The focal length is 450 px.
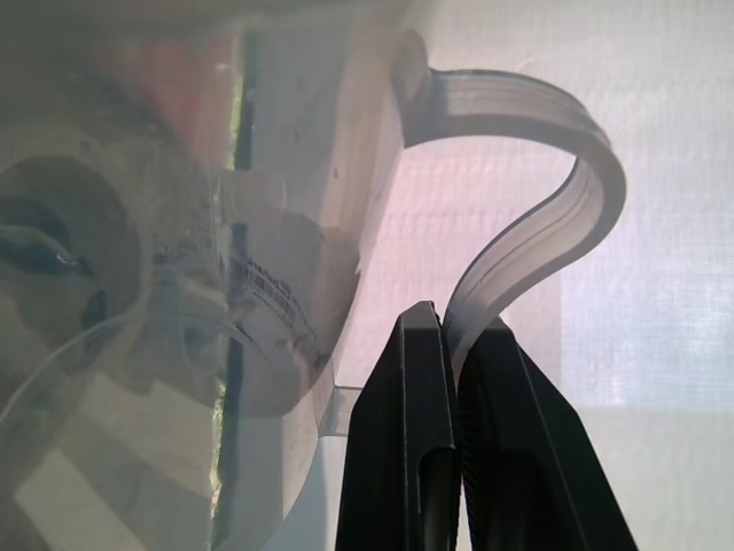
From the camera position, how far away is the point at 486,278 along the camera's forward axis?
3.16 inches

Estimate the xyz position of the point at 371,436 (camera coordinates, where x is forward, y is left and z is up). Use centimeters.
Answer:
(6.4, -0.1, -2.3)

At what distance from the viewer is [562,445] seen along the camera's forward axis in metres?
0.062

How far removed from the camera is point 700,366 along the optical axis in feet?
0.491

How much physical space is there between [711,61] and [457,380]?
0.173 m

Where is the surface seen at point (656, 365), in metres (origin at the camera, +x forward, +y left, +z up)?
(0.153, -0.102, -0.031)

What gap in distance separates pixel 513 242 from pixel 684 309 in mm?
114

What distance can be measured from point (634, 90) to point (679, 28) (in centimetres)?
2.7

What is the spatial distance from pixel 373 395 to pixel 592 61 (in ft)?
0.566

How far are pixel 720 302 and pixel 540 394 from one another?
126 millimetres

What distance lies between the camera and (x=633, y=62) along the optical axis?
171 millimetres

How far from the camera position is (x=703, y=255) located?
15.5 centimetres

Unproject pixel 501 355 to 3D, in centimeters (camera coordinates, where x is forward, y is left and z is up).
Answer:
(7.3, -2.3, -1.3)

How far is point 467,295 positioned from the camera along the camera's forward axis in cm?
8.1

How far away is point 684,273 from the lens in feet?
0.510

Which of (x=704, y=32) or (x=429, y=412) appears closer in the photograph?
(x=429, y=412)

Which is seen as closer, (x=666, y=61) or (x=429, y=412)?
(x=429, y=412)

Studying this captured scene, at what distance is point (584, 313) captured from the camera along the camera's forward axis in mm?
160

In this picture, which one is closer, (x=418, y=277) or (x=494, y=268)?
(x=494, y=268)

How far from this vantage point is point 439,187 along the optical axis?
167 mm
